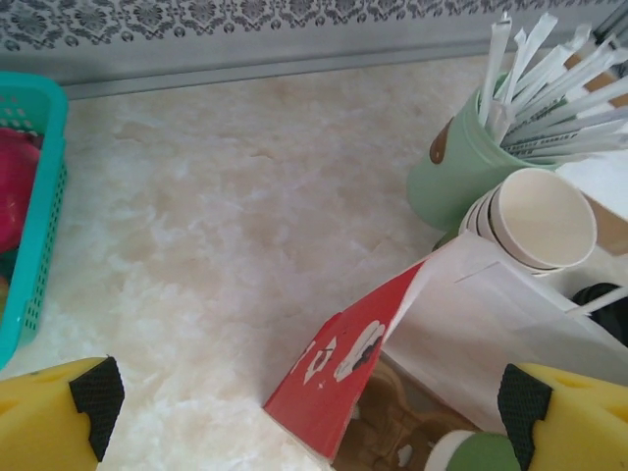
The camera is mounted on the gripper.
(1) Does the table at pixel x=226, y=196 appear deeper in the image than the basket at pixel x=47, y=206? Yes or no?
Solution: yes
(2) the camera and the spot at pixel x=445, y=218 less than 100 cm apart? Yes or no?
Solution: yes
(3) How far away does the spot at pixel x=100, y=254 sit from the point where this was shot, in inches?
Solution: 15.8 in
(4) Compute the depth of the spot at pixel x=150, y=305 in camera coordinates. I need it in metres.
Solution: 0.391 m
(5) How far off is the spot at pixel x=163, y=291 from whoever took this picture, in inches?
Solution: 15.6 in
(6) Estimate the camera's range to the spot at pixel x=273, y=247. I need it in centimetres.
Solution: 43.2 cm
